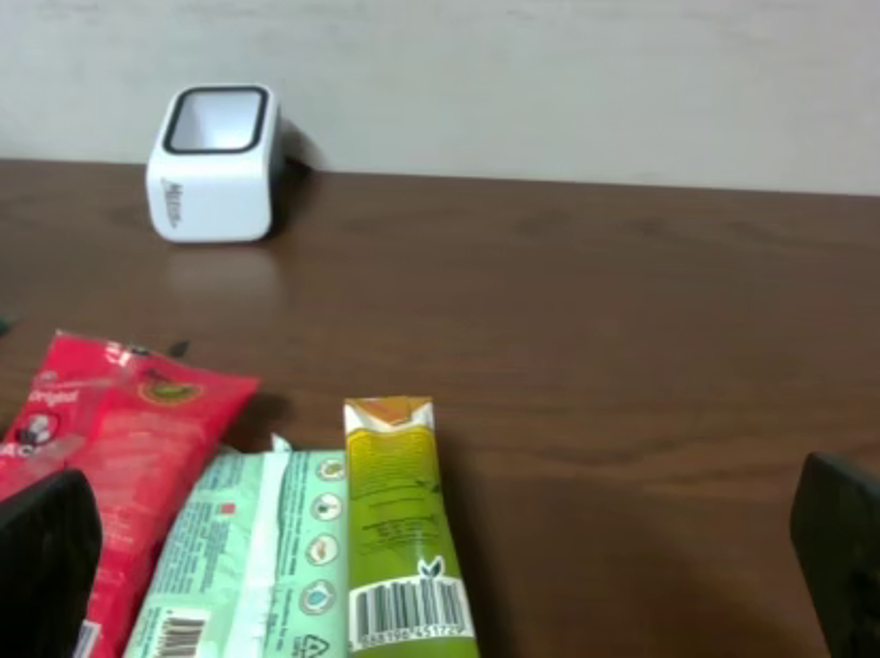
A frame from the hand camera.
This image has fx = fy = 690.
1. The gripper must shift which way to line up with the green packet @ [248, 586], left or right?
left
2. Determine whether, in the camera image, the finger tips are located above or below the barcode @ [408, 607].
above
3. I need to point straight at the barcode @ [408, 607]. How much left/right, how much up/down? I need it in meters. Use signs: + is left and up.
(0.01, -0.10)
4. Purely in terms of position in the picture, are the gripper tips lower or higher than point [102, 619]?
higher
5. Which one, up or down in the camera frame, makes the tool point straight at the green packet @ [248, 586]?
down
